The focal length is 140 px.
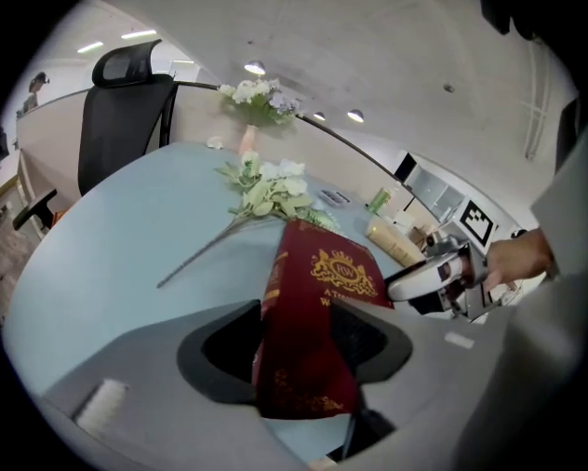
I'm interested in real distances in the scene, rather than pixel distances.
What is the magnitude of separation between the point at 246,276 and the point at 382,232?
1.301 ft

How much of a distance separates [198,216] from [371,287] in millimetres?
273

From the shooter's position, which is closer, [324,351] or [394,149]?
[324,351]

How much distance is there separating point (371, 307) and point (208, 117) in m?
0.740

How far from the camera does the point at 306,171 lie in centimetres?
70.3

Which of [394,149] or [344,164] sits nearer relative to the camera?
[344,164]

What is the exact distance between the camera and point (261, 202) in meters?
0.225

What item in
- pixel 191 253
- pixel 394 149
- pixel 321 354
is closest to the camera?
pixel 321 354

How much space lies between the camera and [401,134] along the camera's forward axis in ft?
9.226

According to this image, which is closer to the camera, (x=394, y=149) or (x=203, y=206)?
(x=203, y=206)

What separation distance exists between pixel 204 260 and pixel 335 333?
157 millimetres

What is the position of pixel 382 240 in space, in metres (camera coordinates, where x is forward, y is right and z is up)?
(0.377, 0.266, -0.017)

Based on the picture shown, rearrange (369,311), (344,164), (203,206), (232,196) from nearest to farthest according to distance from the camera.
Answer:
(369,311) < (203,206) < (232,196) < (344,164)

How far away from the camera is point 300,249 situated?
6.55 inches

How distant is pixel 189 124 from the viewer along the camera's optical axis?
40.5 cm

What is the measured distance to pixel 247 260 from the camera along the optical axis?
17.9 cm

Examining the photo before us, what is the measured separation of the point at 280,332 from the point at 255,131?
2.095ft

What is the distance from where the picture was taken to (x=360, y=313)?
65 mm

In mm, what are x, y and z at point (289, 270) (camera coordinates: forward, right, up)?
(144, -4, -37)

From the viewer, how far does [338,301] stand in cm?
9.2

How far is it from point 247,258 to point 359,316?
153 mm

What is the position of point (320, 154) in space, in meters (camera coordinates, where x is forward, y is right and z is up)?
(0.651, 0.136, 0.415)

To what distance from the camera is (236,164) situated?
1.408 ft
